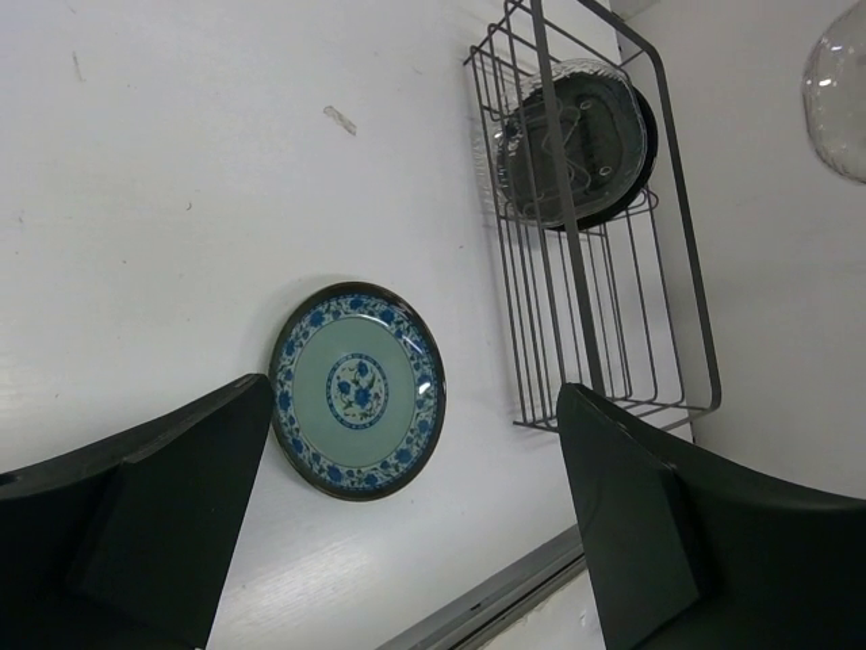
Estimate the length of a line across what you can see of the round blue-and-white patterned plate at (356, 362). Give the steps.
True size ≈ 14.8 cm
Edge pixels: (349, 284), (366, 498)
Size in pixels = √((366 − 349)² + (498 − 284)²) = 215 px
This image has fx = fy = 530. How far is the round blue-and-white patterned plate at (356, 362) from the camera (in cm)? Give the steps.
Distance from the camera = focal length × true size / size in pixels = 530 × 14.8 / 215 = 36.5 cm
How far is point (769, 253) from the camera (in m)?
0.75
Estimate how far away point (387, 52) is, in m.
0.46
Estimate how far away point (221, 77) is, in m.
0.34
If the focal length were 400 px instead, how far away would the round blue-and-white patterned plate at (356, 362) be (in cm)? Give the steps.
Distance from the camera = focal length × true size / size in pixels = 400 × 14.8 / 215 = 27.5 cm
